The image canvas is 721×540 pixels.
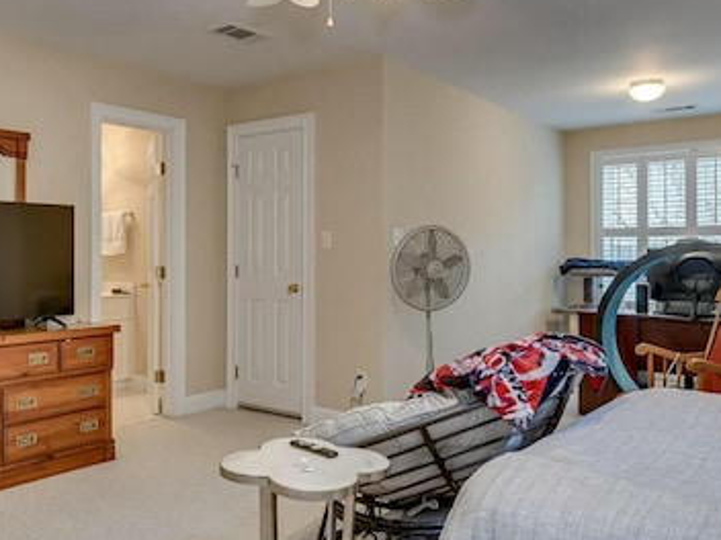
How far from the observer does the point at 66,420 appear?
11.8 feet

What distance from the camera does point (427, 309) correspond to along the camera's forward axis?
4128 millimetres

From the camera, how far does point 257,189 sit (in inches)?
198

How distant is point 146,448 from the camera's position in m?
4.07

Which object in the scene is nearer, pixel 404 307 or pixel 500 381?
pixel 500 381

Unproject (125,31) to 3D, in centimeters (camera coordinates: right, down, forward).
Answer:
(-127, -129, 367)

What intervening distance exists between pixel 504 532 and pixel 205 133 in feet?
13.5

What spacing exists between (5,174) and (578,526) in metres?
3.42

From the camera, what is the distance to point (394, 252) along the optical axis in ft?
13.9

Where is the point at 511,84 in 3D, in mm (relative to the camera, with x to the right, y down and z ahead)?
(1091, -1370, 5289)

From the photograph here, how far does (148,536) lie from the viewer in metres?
2.85

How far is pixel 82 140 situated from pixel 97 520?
7.34 ft

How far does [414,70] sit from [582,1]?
147 cm

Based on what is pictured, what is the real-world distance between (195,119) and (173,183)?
1.65 ft

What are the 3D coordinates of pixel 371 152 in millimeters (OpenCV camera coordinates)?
(61, -753, 4504)

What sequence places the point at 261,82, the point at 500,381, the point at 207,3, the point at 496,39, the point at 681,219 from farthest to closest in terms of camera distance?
the point at 681,219
the point at 261,82
the point at 496,39
the point at 207,3
the point at 500,381

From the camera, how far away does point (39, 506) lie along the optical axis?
313cm

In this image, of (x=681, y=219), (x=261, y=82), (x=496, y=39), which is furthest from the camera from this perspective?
(x=681, y=219)

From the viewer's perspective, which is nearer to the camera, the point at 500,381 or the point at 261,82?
the point at 500,381

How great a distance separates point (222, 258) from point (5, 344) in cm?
205

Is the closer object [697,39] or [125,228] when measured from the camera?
[697,39]

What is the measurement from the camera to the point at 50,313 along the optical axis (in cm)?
373

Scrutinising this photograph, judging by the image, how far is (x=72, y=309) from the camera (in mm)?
3867
